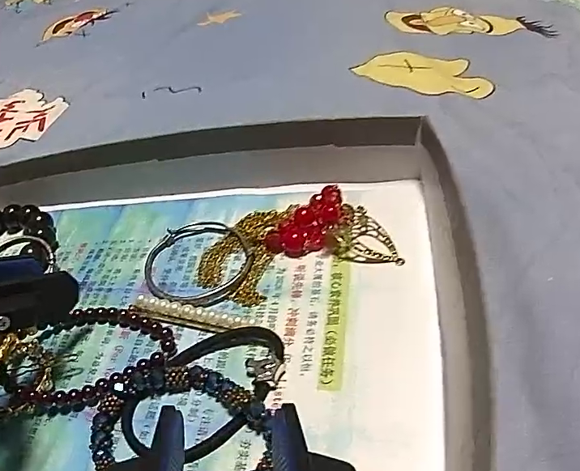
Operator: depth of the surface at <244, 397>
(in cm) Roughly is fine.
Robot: 16 cm
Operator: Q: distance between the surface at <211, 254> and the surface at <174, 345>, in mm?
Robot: 51 mm
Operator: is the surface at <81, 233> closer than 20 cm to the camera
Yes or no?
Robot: No
